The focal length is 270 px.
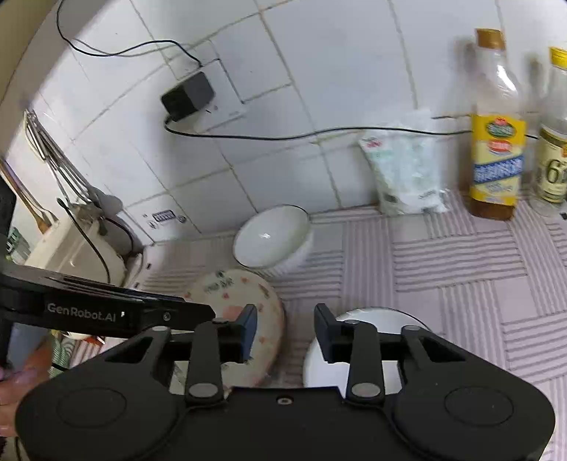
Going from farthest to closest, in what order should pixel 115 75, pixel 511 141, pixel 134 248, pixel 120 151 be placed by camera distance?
pixel 134 248, pixel 120 151, pixel 115 75, pixel 511 141

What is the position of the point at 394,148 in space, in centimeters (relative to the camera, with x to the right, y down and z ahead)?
(14.5, -10.9, 32.8)

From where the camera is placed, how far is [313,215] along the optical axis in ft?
1.545

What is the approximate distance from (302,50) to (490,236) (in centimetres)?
35.1

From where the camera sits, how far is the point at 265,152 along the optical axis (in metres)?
0.415

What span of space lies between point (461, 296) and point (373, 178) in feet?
0.738

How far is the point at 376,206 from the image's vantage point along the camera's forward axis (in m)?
0.433

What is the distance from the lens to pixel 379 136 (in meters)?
0.335

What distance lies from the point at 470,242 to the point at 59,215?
3.147ft

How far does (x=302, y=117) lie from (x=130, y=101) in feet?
0.932

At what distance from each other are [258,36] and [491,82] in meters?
0.314

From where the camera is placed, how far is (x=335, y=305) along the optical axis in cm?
33.0

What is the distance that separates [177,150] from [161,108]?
0.083 metres

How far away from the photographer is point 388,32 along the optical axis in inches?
9.90

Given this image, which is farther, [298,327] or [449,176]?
[449,176]

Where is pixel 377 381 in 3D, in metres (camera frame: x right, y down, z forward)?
(0.023, 0.037, 0.057)

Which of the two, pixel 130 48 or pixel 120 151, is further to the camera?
pixel 120 151

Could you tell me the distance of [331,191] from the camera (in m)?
0.447

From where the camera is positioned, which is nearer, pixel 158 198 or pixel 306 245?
pixel 306 245

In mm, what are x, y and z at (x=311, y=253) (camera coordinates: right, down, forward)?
(43, 34, 412)

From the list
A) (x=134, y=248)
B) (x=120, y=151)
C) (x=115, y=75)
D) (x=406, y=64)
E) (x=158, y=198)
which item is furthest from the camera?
(x=134, y=248)

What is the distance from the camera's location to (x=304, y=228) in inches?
15.40

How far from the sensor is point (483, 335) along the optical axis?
220mm
